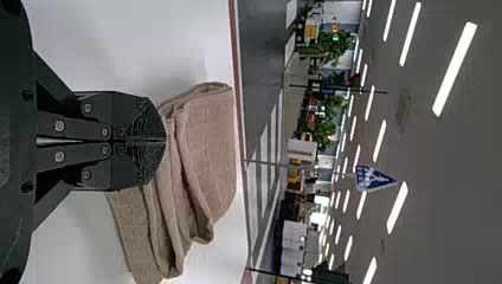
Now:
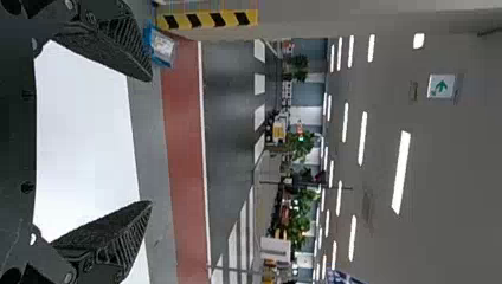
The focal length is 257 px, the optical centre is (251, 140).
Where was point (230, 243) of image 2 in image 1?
[262, 141]
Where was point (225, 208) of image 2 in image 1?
[258, 109]
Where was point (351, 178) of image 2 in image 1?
[387, 80]
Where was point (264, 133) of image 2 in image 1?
[295, 32]
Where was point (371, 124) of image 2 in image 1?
[423, 18]
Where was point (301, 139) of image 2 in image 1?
[335, 38]
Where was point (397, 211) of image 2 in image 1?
[437, 112]
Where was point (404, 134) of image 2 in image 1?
[468, 26]
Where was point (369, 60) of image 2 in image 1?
out of view
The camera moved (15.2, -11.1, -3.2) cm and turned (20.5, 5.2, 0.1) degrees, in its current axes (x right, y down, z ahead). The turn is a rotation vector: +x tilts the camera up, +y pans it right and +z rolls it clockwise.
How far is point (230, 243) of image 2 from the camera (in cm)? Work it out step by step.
In image 1: (262, 141)
Lens distortion: small
With the camera's turn undone = (262, 141) rotated by (-20.5, -5.2, -0.1) degrees = (238, 237)
Parallax in x = 238 - 230 = 8 px, too small to triangulate
Estimated depth ≈ 467.6 cm
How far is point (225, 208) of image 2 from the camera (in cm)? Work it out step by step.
In image 1: (258, 109)
Lens distortion: small
With the camera's turn undone = (258, 109) rotated by (-20.5, -5.2, -0.1) degrees = (234, 202)
Parallax in x = 234 - 225 = 9 px, too small to triangulate
Estimated depth ≈ 431.4 cm
